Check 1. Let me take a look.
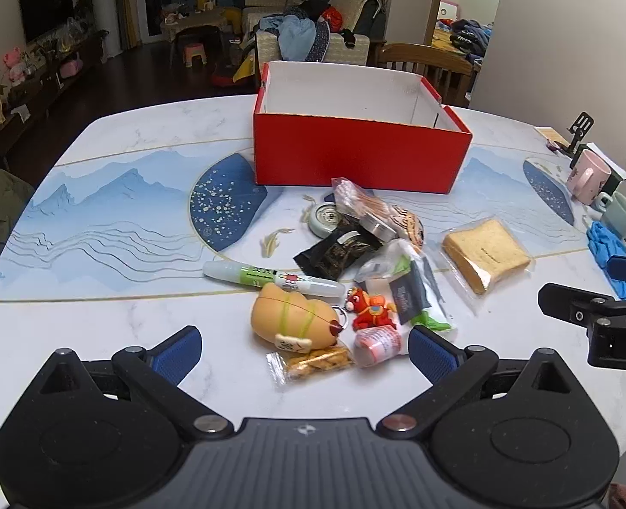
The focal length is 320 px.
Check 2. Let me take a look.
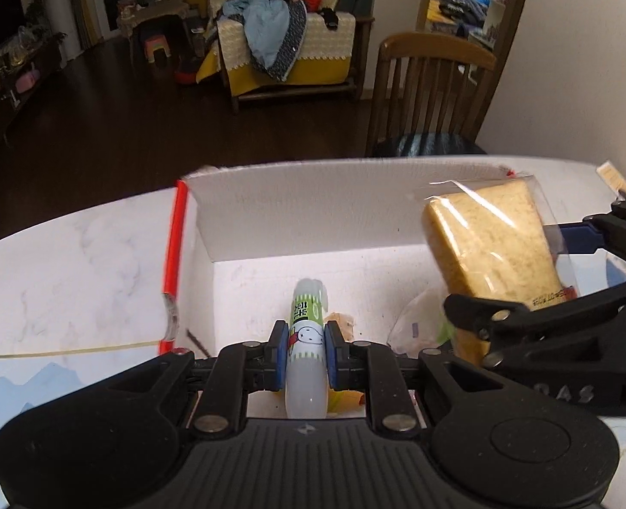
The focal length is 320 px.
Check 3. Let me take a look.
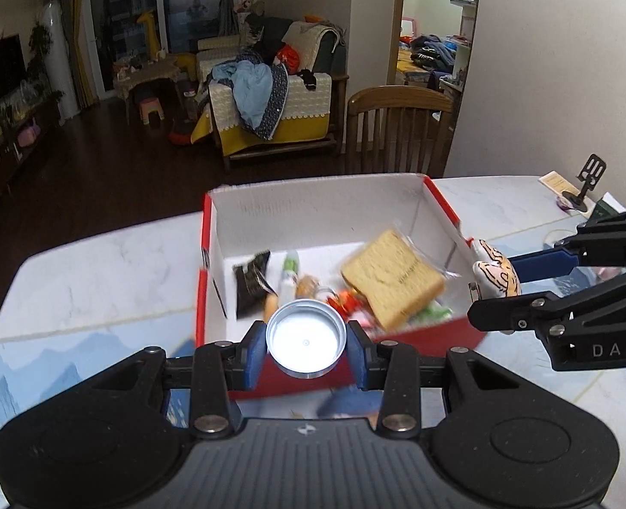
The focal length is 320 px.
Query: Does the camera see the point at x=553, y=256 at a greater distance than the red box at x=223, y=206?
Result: No
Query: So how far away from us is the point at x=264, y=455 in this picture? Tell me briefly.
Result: Depth: 50mm.
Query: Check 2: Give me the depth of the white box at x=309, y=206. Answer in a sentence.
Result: I'd estimate 261mm.
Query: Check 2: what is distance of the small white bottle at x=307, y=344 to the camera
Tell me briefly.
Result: Approximately 137mm.
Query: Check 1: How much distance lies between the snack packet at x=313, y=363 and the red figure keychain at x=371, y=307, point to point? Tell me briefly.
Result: Roughly 78mm in a straight line.
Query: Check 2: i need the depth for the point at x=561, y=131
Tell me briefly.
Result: 661mm.
